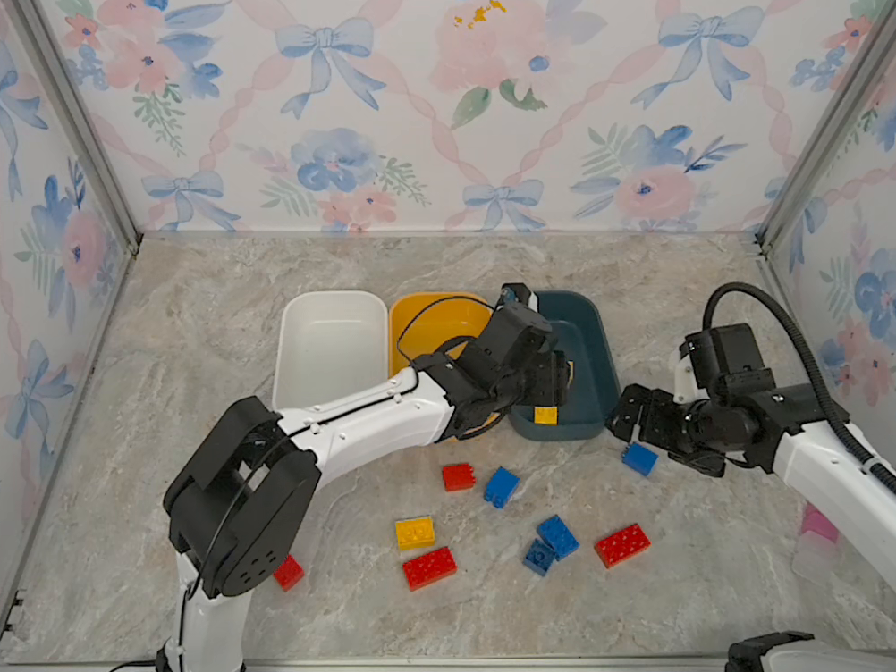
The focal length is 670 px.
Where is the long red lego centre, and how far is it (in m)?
(421, 573), 0.838 m
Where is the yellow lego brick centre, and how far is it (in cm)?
(415, 533), 88.2 cm
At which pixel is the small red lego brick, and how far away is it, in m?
(457, 478), 0.937 m
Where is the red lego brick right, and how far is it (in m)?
(632, 541), 0.862 m
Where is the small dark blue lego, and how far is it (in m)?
(540, 558), 0.852 m
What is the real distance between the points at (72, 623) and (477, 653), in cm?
49.5
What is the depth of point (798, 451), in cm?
55.8
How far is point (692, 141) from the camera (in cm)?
111.8
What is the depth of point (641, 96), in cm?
105.2
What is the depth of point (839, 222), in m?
1.081
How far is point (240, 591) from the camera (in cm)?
50.8
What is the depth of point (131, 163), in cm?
114.0
